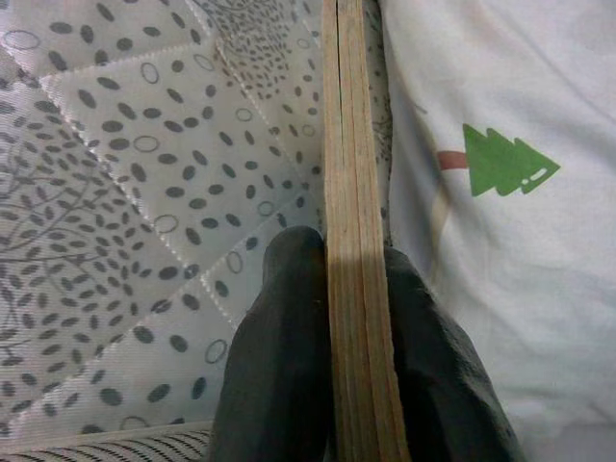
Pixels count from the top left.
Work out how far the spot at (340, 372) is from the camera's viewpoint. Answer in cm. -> 6 centimeters
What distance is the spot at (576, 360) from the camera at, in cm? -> 17 centimeters
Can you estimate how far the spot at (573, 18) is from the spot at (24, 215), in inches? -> 10 inches
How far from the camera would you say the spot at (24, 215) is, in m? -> 0.13 meters
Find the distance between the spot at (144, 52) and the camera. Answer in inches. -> 7 inches
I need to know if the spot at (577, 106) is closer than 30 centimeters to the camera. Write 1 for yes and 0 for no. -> 1
